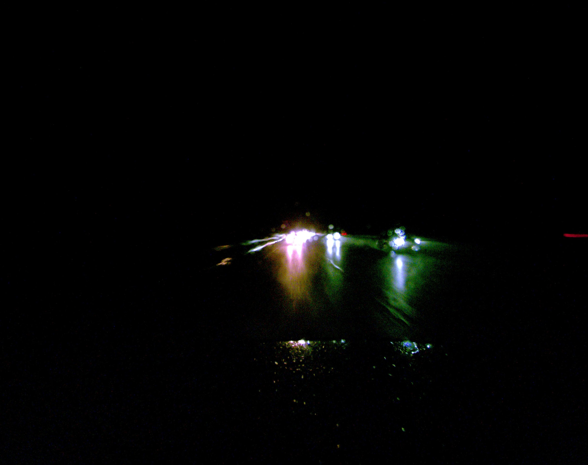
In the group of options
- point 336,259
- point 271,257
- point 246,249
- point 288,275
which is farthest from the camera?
point 246,249

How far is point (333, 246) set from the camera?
23159mm

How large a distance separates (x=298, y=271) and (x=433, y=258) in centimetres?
827

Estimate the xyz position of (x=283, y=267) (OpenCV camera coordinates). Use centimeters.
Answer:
(-56, 161, 1025)

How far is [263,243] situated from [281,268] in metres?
24.3

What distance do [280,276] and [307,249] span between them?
1239 cm

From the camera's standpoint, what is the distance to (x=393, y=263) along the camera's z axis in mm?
10346

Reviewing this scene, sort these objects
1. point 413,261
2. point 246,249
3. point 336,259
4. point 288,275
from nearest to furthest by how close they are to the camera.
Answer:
point 288,275, point 413,261, point 336,259, point 246,249

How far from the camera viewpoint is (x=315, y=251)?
18.3 meters

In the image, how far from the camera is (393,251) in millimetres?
16067

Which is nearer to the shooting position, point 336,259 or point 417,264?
point 417,264

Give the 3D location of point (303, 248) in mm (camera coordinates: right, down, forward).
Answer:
(848, 1462, 21689)

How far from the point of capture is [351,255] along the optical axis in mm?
14256

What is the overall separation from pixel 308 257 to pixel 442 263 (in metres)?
7.48

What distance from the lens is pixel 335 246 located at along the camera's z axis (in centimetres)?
2307

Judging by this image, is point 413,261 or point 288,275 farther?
point 413,261

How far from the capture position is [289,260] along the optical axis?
12.7 m

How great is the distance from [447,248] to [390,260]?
9072 millimetres

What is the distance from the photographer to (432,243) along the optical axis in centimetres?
2164

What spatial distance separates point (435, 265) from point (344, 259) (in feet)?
15.1

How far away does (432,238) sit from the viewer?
2197cm

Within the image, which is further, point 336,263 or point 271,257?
point 271,257

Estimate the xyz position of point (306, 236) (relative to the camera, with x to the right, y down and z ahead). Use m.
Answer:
(3.82, 0.63, 71.77)
